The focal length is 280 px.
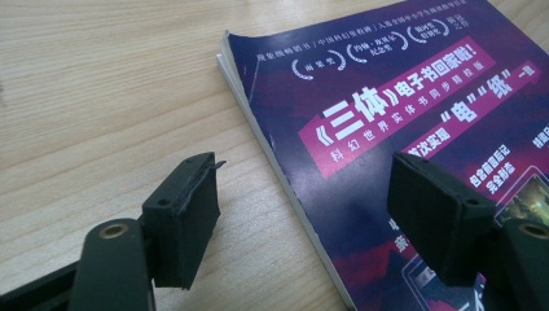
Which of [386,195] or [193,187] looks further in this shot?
[386,195]

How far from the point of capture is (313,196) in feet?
0.367

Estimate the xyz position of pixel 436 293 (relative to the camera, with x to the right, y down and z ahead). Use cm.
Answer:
(5.9, 5.0, 10.1)

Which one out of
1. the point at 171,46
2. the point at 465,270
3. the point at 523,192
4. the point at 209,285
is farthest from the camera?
the point at 171,46

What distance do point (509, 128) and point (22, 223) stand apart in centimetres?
21.9

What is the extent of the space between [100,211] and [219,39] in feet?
0.346

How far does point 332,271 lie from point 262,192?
4.2 cm

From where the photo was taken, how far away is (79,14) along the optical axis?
0.153 m

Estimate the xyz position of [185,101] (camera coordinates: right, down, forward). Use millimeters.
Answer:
(-43, -26, 136)

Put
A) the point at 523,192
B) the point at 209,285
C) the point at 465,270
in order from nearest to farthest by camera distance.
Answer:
the point at 465,270 → the point at 209,285 → the point at 523,192

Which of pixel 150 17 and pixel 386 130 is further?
pixel 150 17

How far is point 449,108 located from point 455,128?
1.2 cm

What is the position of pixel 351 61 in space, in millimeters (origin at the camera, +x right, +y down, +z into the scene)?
(40, -49, 147)

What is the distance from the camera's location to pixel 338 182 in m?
0.116

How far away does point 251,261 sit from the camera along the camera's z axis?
0.109m

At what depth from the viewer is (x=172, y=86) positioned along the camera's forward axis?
14.0 cm

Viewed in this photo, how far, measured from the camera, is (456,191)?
0.063 meters

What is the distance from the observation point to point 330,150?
0.400 feet

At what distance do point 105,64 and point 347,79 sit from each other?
12.2cm

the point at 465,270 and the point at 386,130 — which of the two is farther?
the point at 386,130

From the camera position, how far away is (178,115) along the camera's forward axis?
0.436 ft

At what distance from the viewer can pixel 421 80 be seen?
0.147m

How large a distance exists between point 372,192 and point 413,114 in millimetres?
49

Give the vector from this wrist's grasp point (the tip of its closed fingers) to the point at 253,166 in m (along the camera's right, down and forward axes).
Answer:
(-0.019, -0.003, 0.013)

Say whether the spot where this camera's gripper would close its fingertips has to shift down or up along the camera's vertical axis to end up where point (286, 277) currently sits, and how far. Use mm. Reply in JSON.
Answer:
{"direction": "down", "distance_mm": 39}

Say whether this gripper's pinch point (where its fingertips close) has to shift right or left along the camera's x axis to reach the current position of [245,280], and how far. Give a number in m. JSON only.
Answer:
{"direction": "left", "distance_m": 0.021}

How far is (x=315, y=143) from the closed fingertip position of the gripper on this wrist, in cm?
1.8
